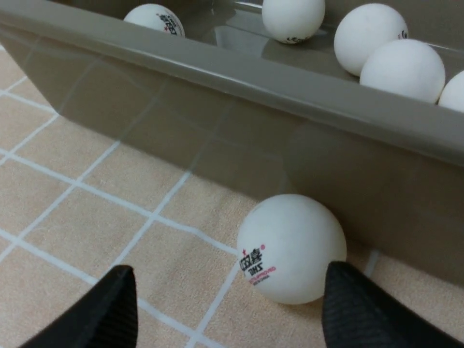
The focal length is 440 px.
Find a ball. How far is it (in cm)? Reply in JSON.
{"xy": [291, 240], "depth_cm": 14.9}
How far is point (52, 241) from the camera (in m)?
0.199
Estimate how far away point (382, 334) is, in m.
0.080
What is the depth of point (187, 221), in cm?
20.3
